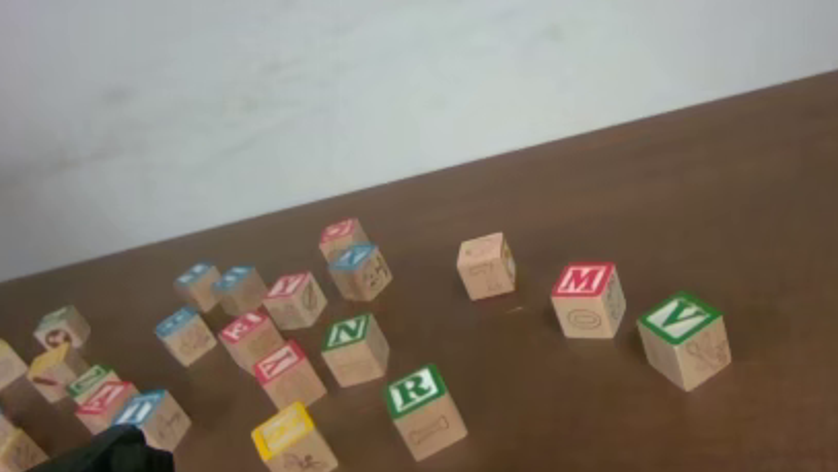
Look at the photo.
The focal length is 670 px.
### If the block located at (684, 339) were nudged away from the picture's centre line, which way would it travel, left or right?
right

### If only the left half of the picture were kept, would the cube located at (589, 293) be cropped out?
yes

